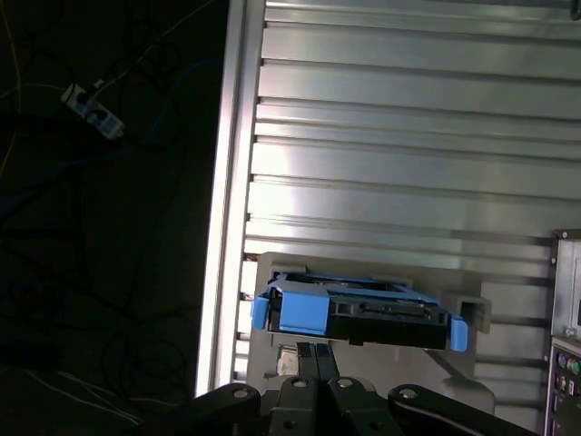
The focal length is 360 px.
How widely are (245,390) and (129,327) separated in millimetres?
1248

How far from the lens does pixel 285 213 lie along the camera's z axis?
36.1 cm

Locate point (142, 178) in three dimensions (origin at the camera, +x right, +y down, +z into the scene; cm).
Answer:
(-49.9, -15.0, 121.0)

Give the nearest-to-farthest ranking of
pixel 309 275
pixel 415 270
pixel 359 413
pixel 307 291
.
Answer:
pixel 359 413 → pixel 307 291 → pixel 309 275 → pixel 415 270

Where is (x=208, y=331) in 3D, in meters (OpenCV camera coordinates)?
(-0.082, 0.108, 0.359)

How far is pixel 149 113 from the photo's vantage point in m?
1.217

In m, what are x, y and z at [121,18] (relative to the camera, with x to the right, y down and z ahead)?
(-0.585, -0.706, 1.228)

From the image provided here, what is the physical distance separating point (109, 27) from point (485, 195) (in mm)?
1359

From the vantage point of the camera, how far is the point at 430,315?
0.659 ft

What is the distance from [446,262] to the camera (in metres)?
0.353

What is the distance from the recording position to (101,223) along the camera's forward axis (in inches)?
47.47

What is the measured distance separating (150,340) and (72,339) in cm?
26.9

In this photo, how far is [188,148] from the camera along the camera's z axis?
3.975ft

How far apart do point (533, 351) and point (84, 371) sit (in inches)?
51.93

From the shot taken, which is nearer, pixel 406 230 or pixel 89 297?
pixel 406 230

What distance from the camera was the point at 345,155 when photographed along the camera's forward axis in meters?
0.361

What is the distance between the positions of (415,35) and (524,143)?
15.3 cm

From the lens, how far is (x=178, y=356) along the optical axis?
1192mm

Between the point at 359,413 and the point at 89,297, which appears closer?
the point at 359,413

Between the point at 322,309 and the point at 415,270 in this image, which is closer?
the point at 322,309

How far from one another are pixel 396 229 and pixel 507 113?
0.161 meters

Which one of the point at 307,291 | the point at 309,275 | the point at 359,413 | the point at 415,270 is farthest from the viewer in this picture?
the point at 415,270

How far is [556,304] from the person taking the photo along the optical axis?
33.7 centimetres
